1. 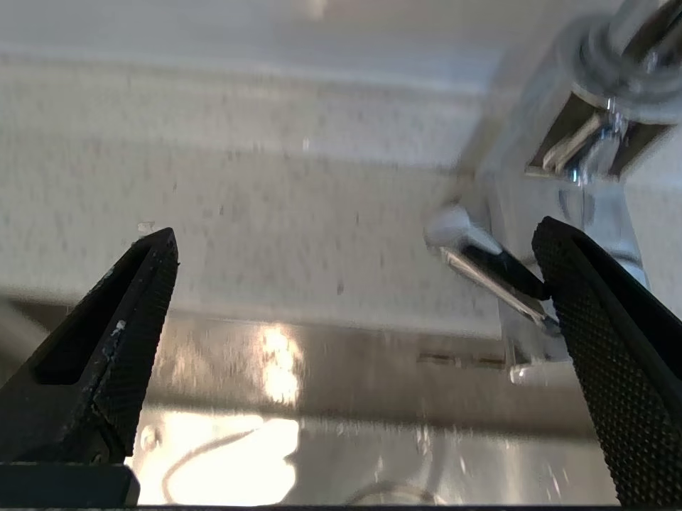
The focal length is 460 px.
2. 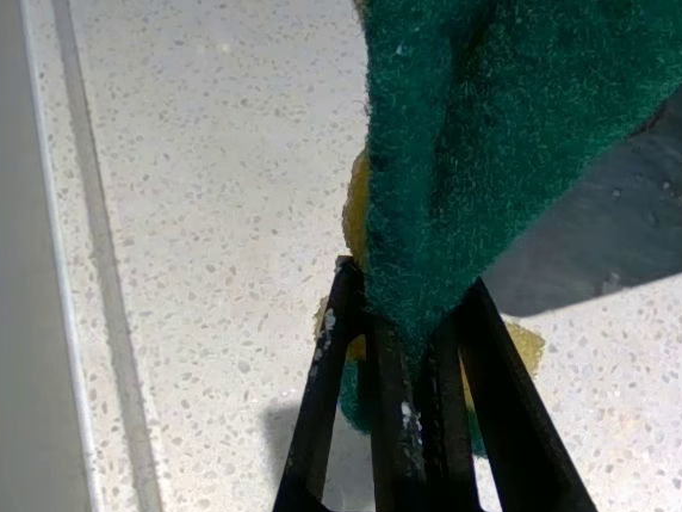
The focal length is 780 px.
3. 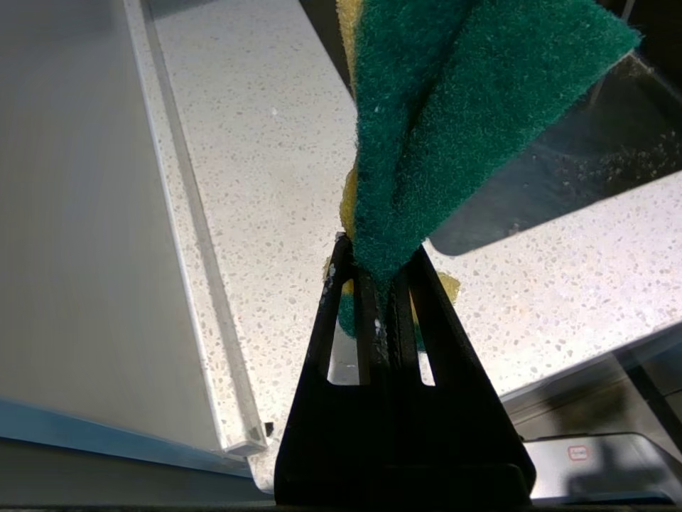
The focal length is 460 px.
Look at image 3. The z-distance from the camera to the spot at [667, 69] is 68 cm.
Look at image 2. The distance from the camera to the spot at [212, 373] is 35 cm.
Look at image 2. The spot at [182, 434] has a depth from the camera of 33 cm.
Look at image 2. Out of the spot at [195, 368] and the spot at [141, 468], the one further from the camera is the spot at [195, 368].
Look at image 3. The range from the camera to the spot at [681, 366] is 89 cm.
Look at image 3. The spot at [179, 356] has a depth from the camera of 25 cm.
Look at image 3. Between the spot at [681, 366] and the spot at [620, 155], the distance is 50 cm.
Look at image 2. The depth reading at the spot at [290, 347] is 35 cm.
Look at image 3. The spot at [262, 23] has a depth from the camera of 50 cm.
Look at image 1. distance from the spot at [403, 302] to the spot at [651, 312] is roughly 14 cm
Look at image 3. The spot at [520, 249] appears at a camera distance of 35 cm.
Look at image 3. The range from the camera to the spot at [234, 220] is 39 cm.
